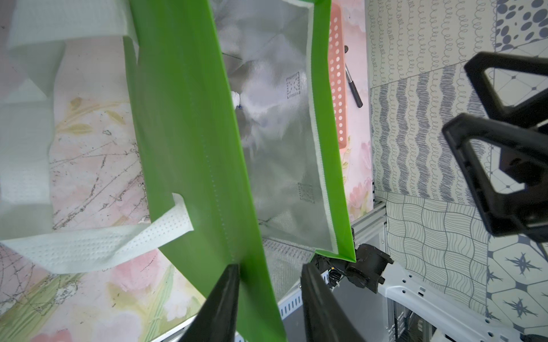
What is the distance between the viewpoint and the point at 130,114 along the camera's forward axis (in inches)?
11.17

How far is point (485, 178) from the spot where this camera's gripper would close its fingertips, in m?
0.155

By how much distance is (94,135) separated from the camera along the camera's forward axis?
0.264 metres

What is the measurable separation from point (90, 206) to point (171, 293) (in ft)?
0.604

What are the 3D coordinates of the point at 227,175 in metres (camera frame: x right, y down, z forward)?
(-0.019, 0.004, 0.087)

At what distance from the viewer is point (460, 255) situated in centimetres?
56.4

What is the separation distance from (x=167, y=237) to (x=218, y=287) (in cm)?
7.6

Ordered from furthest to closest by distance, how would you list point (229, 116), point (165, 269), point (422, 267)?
point (422, 267) → point (165, 269) → point (229, 116)

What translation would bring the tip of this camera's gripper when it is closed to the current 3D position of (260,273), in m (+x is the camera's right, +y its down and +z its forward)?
(-0.005, -0.006, -0.011)

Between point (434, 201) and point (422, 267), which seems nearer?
point (434, 201)

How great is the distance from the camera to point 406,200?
65.8cm

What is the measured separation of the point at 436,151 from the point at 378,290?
41.6 cm

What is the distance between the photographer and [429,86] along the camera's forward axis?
1.803 feet

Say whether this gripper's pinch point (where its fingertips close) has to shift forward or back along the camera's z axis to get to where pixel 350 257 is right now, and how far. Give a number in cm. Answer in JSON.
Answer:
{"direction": "forward", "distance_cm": 10.7}

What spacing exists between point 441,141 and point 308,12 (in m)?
0.591

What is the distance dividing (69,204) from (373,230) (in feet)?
2.544

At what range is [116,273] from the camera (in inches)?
11.26

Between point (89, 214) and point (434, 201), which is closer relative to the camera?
point (89, 214)

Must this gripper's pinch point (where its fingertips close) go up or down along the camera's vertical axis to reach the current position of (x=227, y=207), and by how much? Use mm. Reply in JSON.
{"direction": "up", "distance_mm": 32}

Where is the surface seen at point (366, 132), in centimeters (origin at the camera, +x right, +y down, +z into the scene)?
(30.9, -10.3, 62.0)

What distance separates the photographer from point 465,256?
556 millimetres

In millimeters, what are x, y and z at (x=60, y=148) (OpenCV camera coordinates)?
(-269, -21, 246)

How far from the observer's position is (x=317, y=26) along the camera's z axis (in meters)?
0.177

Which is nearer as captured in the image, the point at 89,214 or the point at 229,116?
the point at 229,116

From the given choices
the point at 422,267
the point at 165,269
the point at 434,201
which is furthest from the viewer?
the point at 422,267

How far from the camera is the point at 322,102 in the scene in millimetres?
192

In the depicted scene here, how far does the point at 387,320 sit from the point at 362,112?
778 mm
